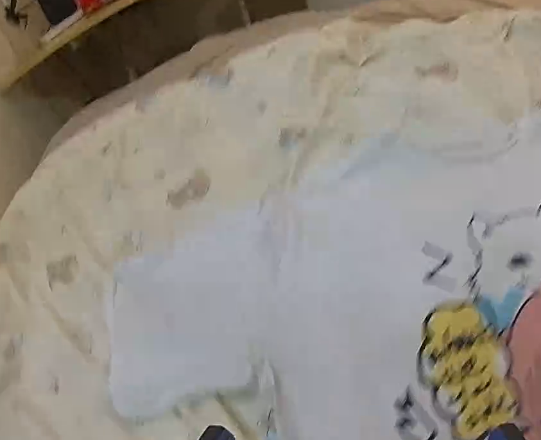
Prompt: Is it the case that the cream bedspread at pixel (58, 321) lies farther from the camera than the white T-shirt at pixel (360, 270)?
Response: Yes.

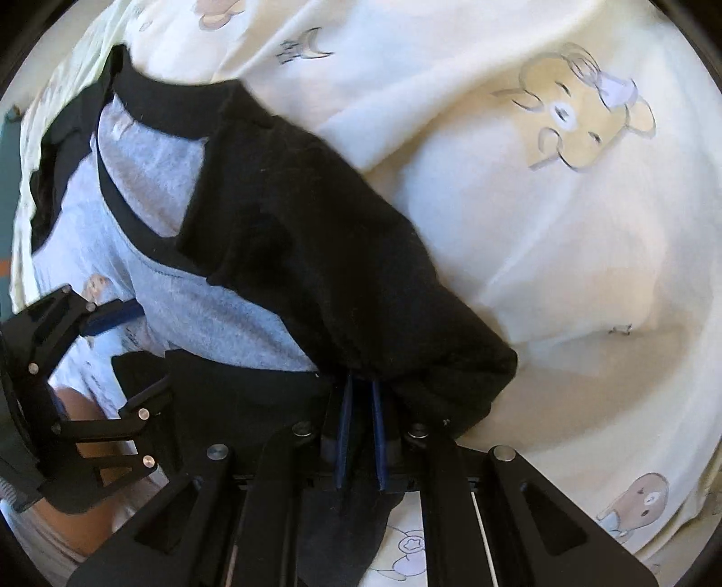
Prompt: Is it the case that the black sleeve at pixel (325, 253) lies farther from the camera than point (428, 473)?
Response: Yes.

